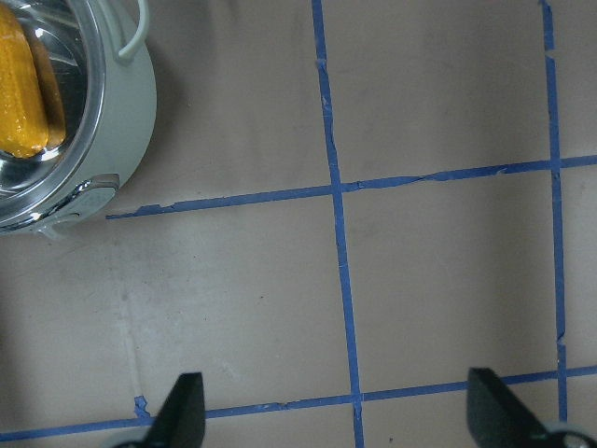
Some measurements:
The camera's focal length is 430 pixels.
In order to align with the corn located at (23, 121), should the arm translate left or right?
left
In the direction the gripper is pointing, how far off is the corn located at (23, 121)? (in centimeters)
22.0 centimetres
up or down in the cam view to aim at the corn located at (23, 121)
up
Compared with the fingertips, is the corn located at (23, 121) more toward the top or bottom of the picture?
top
